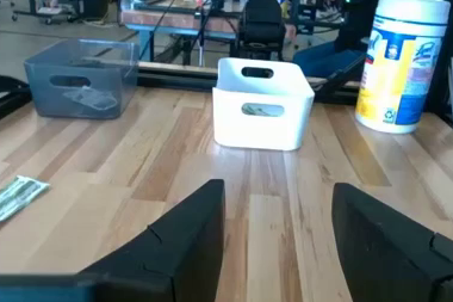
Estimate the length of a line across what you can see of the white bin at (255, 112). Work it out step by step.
Real span ≈ 12.9 cm
Edge pixels: (214, 100), (310, 108)
Apparent span = √((310 − 214)² + (108 − 100)²) = 96 px
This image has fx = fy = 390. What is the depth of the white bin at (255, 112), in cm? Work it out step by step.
Distance from the camera = focal length × real span / apparent span = 390 × 12.9 / 96 = 52.4 cm
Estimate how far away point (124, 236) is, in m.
0.353
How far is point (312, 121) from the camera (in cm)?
67.3
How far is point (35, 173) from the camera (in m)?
0.438
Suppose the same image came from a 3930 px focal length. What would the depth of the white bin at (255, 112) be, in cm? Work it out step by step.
Distance from the camera = focal length × real span / apparent span = 3930 × 12.9 / 96 = 528.1 cm
